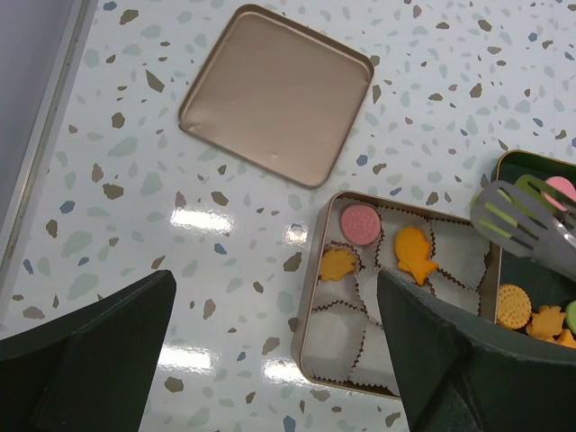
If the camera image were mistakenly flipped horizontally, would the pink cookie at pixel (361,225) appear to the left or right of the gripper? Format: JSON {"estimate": "left"}
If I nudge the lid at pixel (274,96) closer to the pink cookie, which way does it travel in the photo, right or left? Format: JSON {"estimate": "right"}
